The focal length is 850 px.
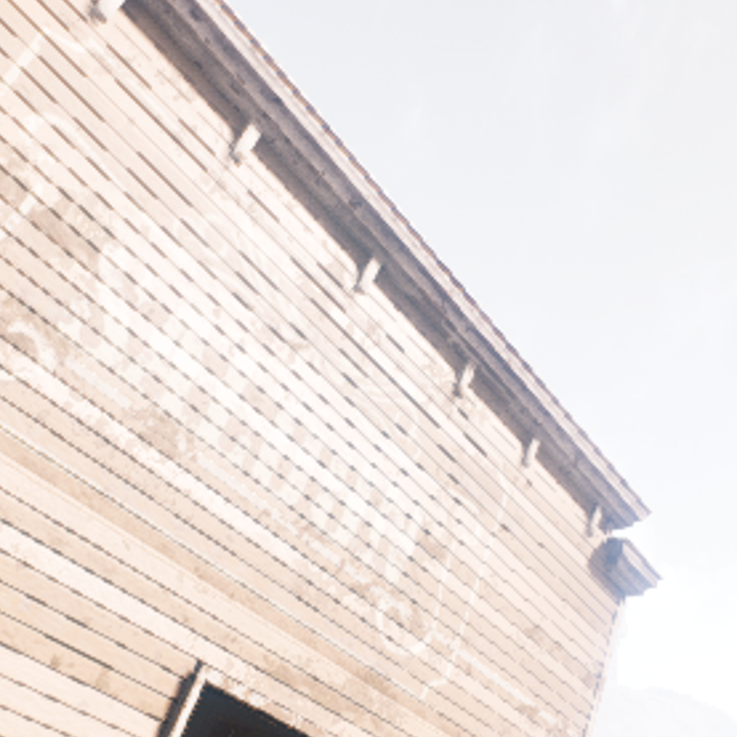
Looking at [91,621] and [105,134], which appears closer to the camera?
[91,621]

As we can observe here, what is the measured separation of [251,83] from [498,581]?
22.0 feet

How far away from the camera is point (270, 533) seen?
8.69m

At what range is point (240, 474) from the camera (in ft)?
28.1

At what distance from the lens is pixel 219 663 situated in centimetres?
797

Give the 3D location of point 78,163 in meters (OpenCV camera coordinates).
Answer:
(-2.55, -1.73, 7.97)

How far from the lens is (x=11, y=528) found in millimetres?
6909

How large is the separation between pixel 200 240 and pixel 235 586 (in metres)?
3.43

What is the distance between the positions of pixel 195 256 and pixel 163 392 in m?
1.42

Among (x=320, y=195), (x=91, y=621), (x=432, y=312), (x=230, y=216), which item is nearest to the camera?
(x=91, y=621)

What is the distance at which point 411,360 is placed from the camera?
10.6 meters

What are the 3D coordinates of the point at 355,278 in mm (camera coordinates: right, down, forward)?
(-149, -970, 10160)

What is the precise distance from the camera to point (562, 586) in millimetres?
12207

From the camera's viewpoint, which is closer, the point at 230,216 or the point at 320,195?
the point at 230,216

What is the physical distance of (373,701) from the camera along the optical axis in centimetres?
924

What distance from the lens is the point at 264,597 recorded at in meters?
8.47

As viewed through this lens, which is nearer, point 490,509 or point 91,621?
point 91,621

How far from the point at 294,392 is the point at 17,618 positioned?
3.65 meters

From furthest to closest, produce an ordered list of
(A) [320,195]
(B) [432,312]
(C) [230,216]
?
(B) [432,312] → (A) [320,195] → (C) [230,216]

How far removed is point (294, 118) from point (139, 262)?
2.47 m

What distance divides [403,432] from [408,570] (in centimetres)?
168

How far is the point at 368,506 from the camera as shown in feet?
31.9

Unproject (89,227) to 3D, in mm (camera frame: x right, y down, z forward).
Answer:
(-2472, -1180, 7923)
